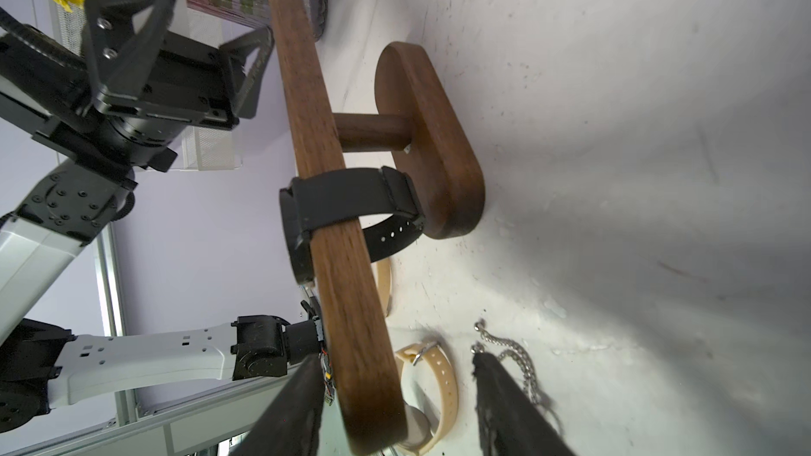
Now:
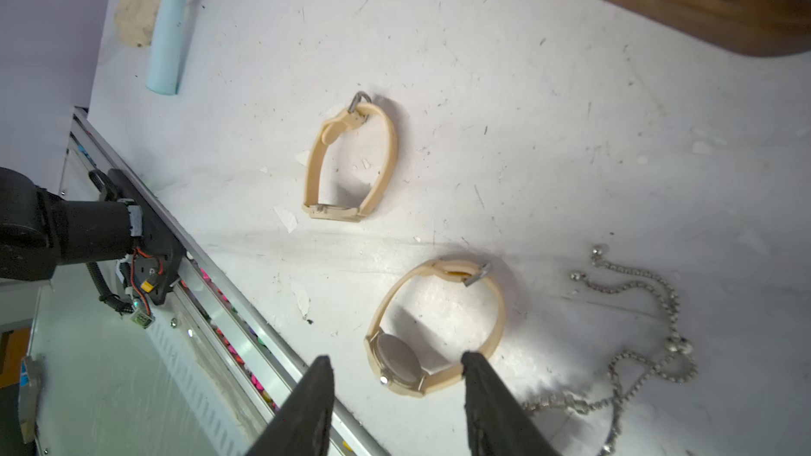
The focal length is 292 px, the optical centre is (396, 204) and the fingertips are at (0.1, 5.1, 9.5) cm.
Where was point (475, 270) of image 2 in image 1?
[418, 352]
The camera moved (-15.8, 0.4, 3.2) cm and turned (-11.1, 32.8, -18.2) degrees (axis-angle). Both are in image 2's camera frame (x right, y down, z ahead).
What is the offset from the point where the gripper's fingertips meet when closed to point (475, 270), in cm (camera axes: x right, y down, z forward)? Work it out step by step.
Match in image 1: (418, 352)
Lens distortion: small
Without the rotation = (418, 352) rotated by (11.1, -32.8, 18.2) degrees = (199, 276)
Parallax in x = 199 - 475 = -276 px
Pixels from centre = 199 - 396 = -197 px
Depth = (focal length * move right - pixels from centre * move ahead) / parallax = (292 * (-15.8) - (-197) * 3.2) / (-276) = (-4613.6 - (-630.4)) / (-276) = -3983.2 / (-276) = 14.4 cm
Right of the camera ≈ 3.9 cm
Down from the camera ≈ 3.1 cm
Offset = (right, down, depth) - fingertips = (3.9, 3.1, 14.4) - (0.1, 5.1, 9.5) = (3.8, -2.0, 4.9) cm
Would the fingertips close on that exact spot? no
